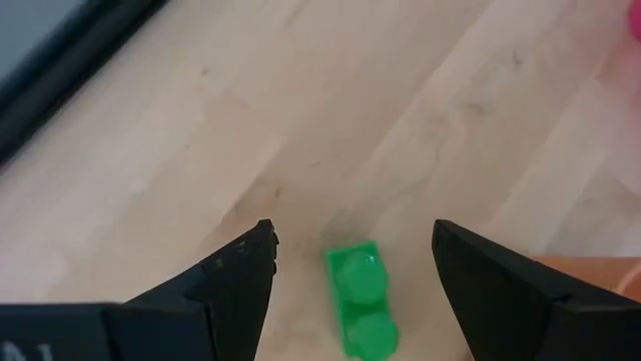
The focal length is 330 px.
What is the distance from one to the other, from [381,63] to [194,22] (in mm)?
119

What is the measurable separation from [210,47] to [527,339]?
0.676 ft

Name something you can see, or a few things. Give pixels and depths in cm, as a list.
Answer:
- green brick (360, 300): 17.2 cm

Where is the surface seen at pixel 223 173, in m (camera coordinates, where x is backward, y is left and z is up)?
(-0.195, 0.060, 0.006)

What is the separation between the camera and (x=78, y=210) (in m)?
0.182

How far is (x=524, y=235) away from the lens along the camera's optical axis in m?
0.221

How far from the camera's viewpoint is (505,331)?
7.0cm

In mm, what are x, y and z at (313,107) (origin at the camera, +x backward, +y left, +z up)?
(-204, 6, 48)

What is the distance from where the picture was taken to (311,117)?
0.668ft

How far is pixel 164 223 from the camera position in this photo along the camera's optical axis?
0.189 m

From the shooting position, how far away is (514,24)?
0.744ft

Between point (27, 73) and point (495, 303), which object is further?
point (27, 73)

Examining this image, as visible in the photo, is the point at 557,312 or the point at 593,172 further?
the point at 593,172

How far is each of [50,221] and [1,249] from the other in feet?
0.091

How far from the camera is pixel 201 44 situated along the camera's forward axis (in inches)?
7.70

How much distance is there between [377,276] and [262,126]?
110 millimetres

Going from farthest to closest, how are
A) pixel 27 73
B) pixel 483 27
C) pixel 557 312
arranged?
pixel 483 27 > pixel 27 73 > pixel 557 312

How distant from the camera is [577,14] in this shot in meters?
0.234
